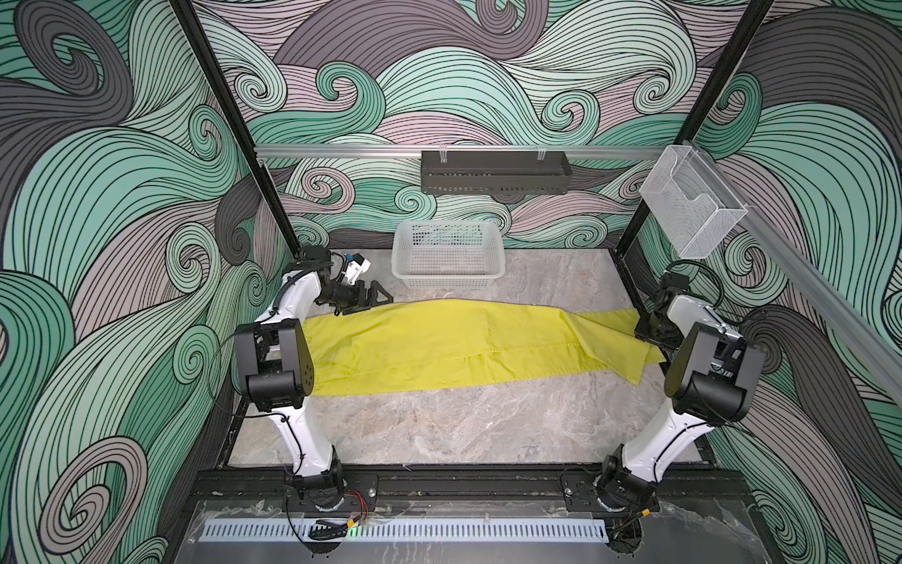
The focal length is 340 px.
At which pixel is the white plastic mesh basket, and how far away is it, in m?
(429, 255), 1.214 m
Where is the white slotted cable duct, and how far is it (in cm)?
(213, 530), 71.1 cm
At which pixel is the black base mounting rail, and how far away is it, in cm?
(212, 488), 75.7 cm
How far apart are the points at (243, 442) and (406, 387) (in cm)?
40.5
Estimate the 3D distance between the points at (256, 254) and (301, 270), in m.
0.473
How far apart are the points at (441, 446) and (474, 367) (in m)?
0.220
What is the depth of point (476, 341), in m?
0.985
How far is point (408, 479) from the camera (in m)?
0.780
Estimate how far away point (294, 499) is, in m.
0.738
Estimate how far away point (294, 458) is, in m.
0.606
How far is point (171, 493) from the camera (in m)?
0.703
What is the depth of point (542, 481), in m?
0.776
